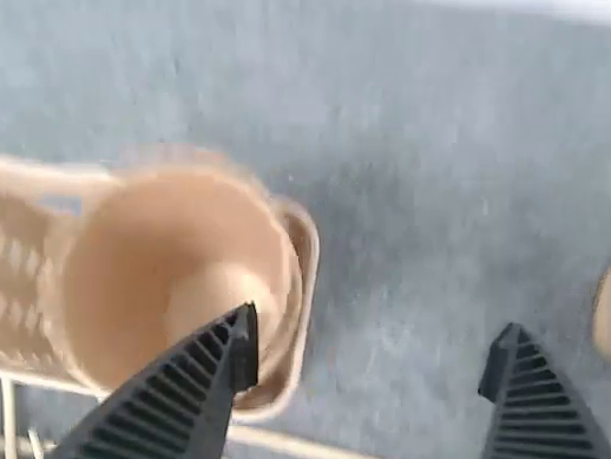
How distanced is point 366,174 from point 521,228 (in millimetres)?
108

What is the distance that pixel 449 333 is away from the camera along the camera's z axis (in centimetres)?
33.4

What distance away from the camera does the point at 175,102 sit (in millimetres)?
376

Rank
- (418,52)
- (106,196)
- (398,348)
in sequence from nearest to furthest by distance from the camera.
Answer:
1. (106,196)
2. (398,348)
3. (418,52)

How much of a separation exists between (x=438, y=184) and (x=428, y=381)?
129mm

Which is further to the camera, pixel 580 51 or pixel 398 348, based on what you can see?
pixel 580 51

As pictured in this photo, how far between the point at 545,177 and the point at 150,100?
0.278 metres

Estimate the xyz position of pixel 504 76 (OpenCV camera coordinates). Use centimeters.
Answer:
(14.1, -10.9, 38.2)

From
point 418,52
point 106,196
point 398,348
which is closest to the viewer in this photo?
point 106,196

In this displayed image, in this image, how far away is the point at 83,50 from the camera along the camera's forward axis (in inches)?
15.22

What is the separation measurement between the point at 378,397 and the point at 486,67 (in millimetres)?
241

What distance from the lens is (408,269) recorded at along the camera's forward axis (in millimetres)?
345

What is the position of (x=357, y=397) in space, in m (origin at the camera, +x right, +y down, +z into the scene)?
(0.032, 0.102, 0.324)

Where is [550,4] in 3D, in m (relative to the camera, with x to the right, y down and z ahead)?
(0.180, -0.166, 0.397)

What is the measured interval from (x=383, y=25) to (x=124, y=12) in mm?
191

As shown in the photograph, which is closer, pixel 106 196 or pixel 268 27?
pixel 106 196

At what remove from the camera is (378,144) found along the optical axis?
0.369m

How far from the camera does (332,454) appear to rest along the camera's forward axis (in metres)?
0.314

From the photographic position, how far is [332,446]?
1.035ft

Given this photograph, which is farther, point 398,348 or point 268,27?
point 268,27

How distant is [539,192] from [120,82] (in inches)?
11.81

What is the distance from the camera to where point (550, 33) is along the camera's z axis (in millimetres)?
391

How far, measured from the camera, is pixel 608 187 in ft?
1.186
